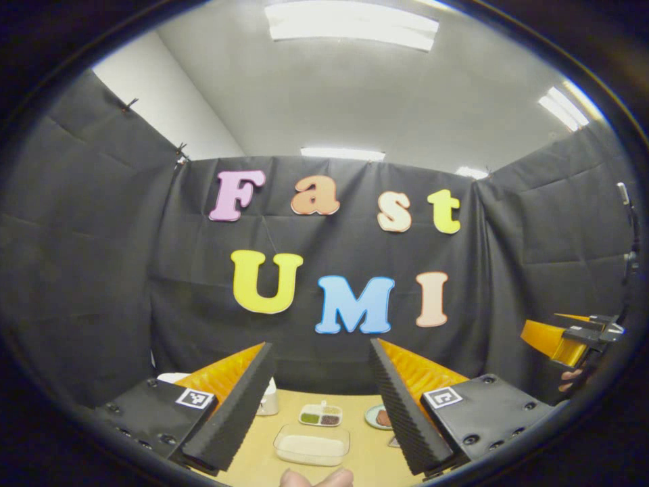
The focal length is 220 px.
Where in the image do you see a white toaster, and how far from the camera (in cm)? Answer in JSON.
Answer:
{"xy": [268, 399], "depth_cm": 57.5}

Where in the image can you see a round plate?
[376,416]

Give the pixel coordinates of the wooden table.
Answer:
(362, 457)

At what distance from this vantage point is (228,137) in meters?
2.60

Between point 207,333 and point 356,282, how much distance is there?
82.0 cm

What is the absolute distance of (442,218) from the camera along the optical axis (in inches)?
40.23

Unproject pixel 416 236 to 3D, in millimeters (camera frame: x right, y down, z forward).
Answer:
(464, -42, 1023)

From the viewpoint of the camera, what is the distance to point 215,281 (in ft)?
3.23

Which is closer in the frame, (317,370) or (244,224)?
(317,370)

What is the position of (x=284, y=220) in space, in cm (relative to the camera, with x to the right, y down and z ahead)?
(-20.7, -13.3, 109.3)

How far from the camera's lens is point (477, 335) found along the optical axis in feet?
2.19

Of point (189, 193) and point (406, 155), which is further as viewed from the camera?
point (406, 155)

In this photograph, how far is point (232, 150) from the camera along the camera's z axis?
2.78m

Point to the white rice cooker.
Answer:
(171, 377)

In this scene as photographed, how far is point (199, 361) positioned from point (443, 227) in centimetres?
152.8

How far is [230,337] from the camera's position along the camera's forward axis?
2.972ft

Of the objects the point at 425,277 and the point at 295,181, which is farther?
the point at 295,181

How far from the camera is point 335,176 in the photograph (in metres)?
1.16

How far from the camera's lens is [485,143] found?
195.9 centimetres

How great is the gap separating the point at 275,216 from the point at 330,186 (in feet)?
1.15

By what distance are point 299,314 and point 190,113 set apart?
105.11 inches
